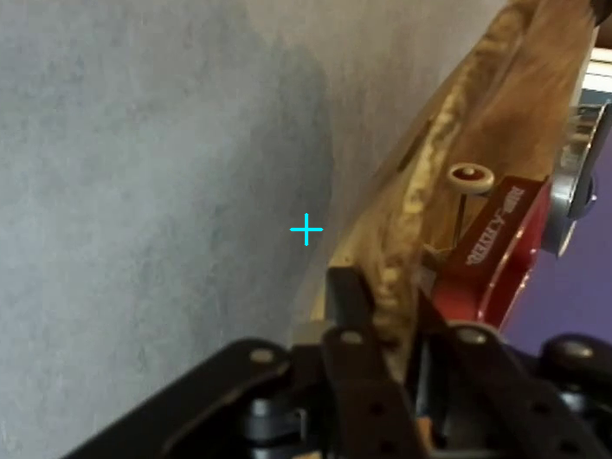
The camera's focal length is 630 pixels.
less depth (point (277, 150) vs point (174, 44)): point (174, 44)
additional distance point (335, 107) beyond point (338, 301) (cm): 16.1
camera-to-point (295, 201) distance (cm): 29.9
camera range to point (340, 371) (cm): 11.3
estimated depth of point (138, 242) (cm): 20.7
